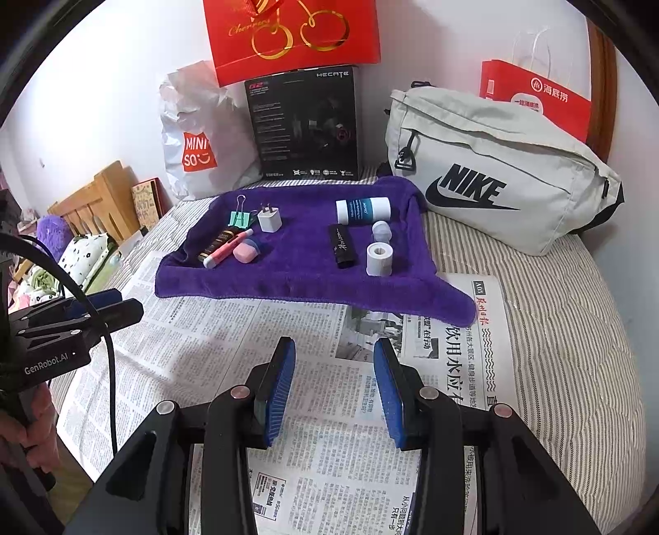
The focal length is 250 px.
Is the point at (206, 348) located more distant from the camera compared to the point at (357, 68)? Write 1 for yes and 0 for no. 0
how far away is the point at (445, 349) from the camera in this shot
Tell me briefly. The depth at the point at (445, 349) is 22.0 centimetres.
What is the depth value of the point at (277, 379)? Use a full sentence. The point at (277, 379) lies at roughly 8.6 centimetres from the camera.
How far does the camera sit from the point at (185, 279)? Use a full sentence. From the lens, the point at (185, 279) is about 28.2 centimetres away.
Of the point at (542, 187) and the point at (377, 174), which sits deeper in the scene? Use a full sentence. Between the point at (377, 174) and the point at (542, 187), the one that lies farther from the camera is the point at (377, 174).
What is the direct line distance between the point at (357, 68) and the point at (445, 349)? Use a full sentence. A straight line from the point at (357, 68) to the point at (445, 349) would be 45.3 centimetres long.
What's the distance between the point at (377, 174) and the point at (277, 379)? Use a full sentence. The distance separating the point at (377, 174) and the point at (277, 379) is roughly 49.7 centimetres.
